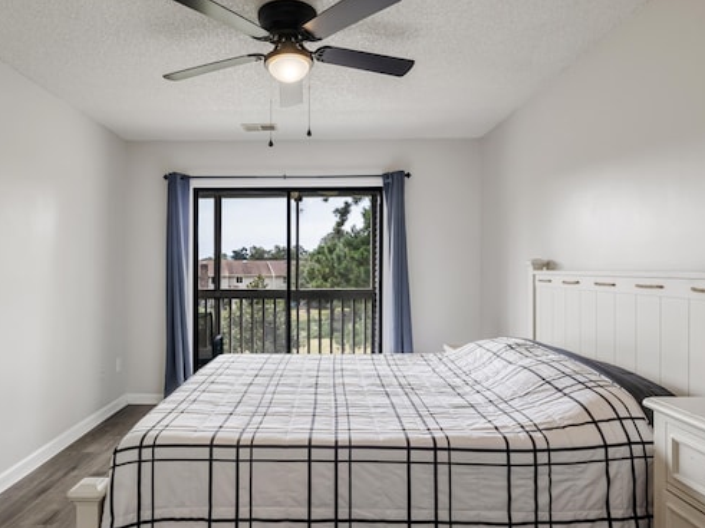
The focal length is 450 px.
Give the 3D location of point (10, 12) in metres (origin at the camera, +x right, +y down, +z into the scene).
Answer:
(-1.61, -1.18, 2.02)

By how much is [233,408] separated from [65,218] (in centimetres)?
228

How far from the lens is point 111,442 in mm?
3140

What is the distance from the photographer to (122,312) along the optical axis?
4023mm

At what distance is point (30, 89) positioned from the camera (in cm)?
274

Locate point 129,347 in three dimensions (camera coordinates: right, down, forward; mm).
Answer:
(-2121, 801, 4088)

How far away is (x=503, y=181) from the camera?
3867 millimetres

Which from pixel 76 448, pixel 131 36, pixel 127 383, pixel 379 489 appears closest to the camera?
pixel 379 489

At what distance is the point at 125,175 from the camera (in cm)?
413

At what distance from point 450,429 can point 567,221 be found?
5.94ft

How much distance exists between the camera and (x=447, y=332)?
430 centimetres

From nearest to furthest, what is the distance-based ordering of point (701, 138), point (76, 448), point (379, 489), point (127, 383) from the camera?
point (379, 489), point (701, 138), point (76, 448), point (127, 383)

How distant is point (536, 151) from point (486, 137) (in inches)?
40.6

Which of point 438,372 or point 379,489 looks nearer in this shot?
point 379,489

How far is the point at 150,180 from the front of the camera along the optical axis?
4168 mm

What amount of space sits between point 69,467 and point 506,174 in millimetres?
3836

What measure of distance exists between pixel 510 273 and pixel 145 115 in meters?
3.14

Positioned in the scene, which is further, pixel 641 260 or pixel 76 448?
pixel 76 448

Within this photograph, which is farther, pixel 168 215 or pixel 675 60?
pixel 168 215

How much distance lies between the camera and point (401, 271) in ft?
13.7

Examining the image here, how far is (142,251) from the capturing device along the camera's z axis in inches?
162

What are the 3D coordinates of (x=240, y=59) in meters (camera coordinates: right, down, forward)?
(-0.52, -0.94, 2.07)

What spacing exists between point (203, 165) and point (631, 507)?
3.94 meters
